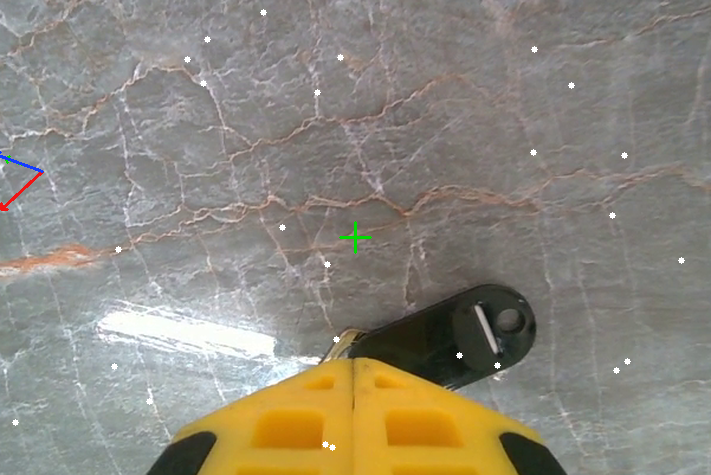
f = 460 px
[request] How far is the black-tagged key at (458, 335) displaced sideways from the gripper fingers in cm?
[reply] Right 2.4 cm
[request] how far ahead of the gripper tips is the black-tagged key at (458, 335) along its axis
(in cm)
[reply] 1.8 cm
